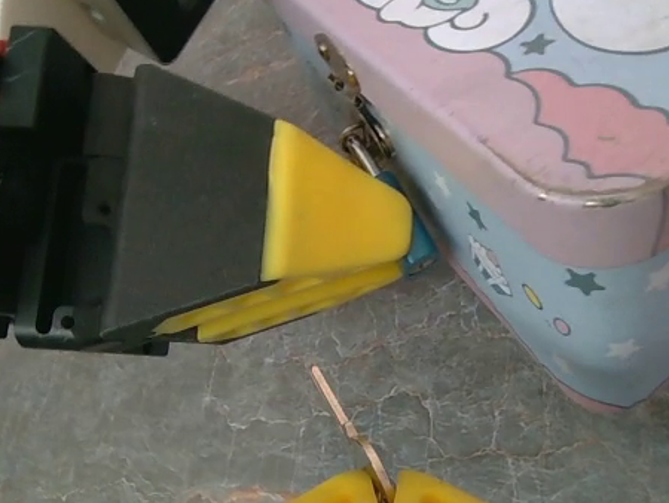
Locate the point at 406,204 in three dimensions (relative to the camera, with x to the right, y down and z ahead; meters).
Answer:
(0.018, -0.011, 0.142)

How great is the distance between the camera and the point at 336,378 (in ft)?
0.756

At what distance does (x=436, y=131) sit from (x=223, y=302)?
59 mm

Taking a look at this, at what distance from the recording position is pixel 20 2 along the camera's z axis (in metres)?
0.155

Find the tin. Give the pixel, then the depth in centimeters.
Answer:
[622,112], 8.5 centimeters

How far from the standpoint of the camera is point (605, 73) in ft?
0.299

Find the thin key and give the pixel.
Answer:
(333, 399)

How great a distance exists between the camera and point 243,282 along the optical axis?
12.3 cm

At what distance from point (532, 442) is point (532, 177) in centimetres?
11.6

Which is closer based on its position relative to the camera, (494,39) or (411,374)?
(494,39)

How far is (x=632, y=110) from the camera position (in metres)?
0.083

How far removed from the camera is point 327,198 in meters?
0.130

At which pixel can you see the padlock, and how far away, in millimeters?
(421, 249), 144 millimeters

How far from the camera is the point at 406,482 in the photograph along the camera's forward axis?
3.31 inches

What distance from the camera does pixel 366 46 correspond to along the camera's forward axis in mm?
123

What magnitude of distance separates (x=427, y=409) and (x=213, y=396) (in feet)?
0.376

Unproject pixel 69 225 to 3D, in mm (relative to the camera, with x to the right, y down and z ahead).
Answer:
(-60, -6, 137)

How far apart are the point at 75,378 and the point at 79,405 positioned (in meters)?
0.022

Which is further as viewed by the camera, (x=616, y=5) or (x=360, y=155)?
(x=360, y=155)

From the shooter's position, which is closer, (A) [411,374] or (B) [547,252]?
(B) [547,252]
